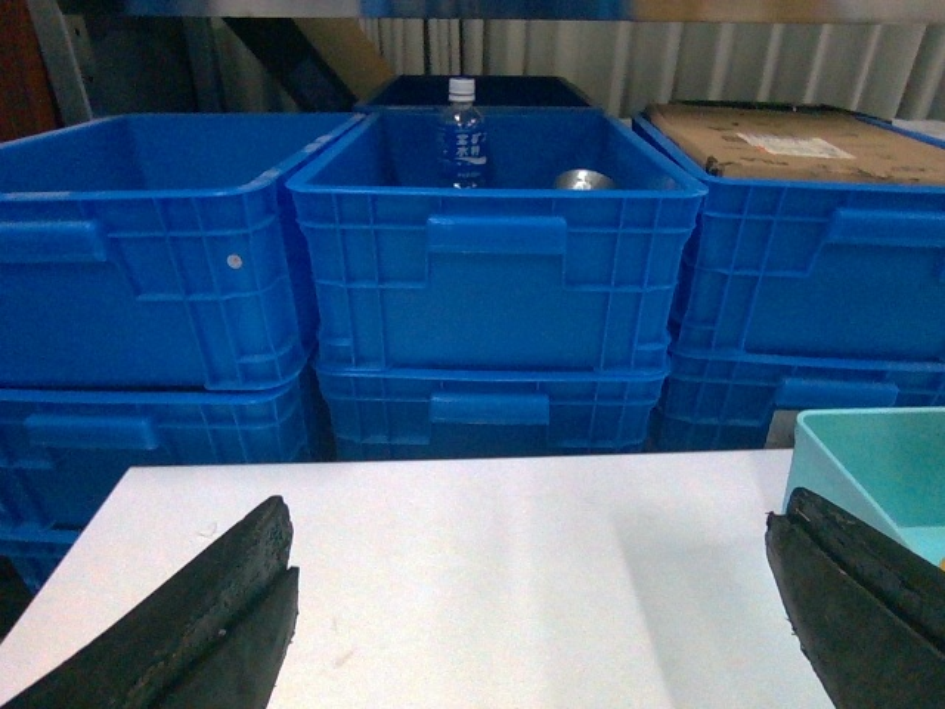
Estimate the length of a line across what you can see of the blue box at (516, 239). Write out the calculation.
Actual size ~ 29.1 cm
Edge pixels: (308, 237), (685, 242)
Apparent size = sqrt((685 - 308)**2 + (242 - 237)**2) = 377 px
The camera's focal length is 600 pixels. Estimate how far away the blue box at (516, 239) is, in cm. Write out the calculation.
Distance from the camera = focal length * actual size / apparent size = 600 * 29.1 / 377 = 46.3 cm
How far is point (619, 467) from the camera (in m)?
0.49
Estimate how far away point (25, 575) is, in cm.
57.9
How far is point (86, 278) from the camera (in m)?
0.43
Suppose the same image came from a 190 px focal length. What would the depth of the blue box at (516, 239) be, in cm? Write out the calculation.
Distance from the camera = focal length * actual size / apparent size = 190 * 29.1 / 377 = 14.7 cm
